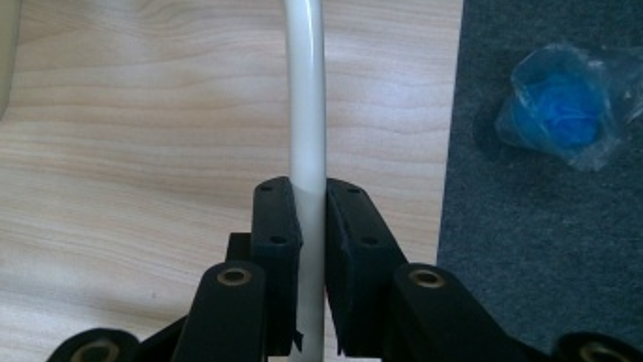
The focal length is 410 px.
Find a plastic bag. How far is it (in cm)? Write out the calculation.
Pixel: (585, 90)
Edge pixels: (562, 157), (597, 52)
Apparent size = √((597 - 562)² + (157 - 52)²) = 111 px
Actual size ≈ 17.4 cm
Distance = focal length × actual size / apparent size = 410 × 17.4 / 111 = 64.3 cm
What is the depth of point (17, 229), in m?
0.218
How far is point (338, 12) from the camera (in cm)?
23.1
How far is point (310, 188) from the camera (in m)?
0.094
